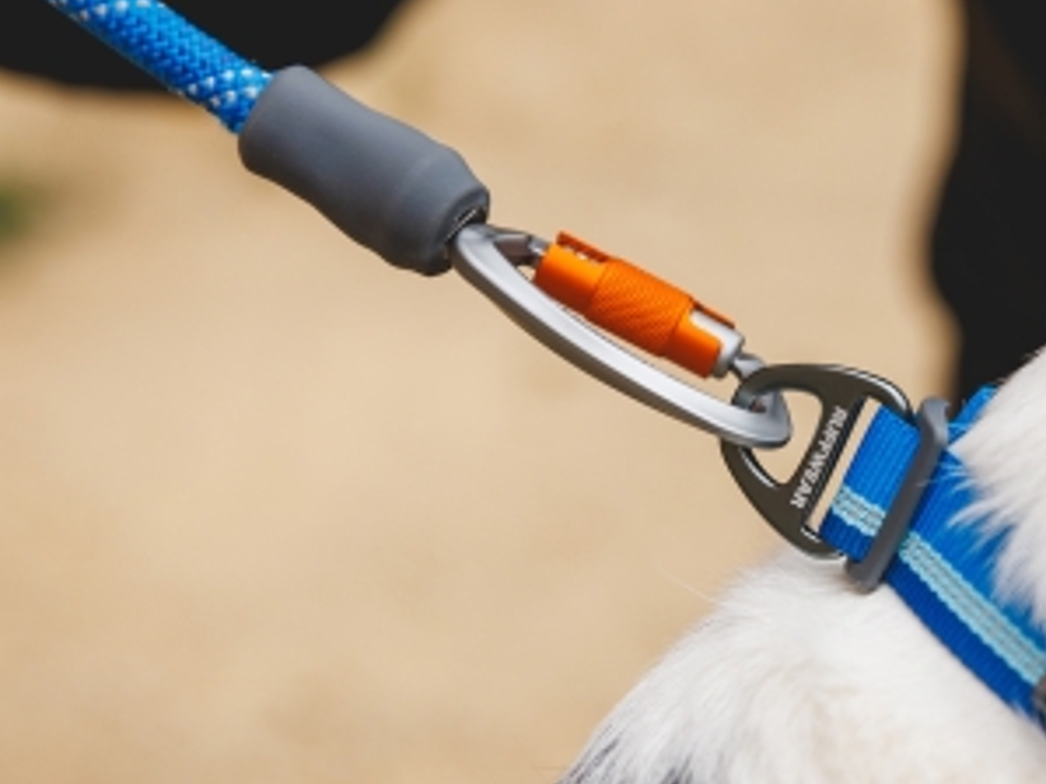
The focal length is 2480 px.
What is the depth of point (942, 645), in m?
0.39
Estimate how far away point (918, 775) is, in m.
0.38
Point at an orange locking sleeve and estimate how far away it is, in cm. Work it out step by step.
Position in the image: (631, 302)
Endpoints: (543, 257), (718, 355)
Span in the image = sqrt((718 - 543)^2 + (355 - 257)^2) = 201 px
True span ≈ 3.3 cm
Distance from the camera = focal length * true span / span in the image = 2480 * 3.3 / 201 = 40.7 cm
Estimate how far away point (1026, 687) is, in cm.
37.7
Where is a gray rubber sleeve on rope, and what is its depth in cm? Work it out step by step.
Position in the image: (362, 169)
Endpoints: (253, 106), (456, 229)
Span in the image = sqrt((456 - 253)^2 + (229 - 106)^2) = 237 px
True span ≈ 4.1 cm
Distance from the camera = focal length * true span / span in the image = 2480 * 4.1 / 237 = 42.9 cm
